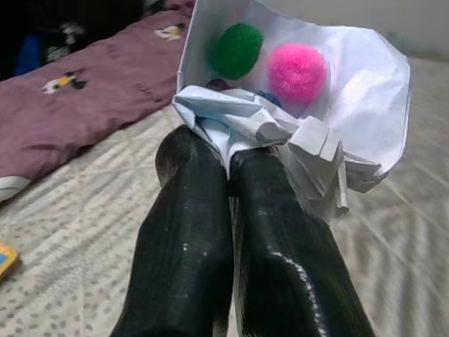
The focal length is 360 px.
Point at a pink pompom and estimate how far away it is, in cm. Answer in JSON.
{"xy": [296, 72], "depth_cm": 12.4}
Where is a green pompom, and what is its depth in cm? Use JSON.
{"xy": [236, 51], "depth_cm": 12.1}
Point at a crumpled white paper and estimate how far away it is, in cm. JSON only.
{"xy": [335, 96], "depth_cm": 13.0}
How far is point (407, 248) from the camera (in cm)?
46.9
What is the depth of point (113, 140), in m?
0.704
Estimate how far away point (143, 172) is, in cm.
61.4
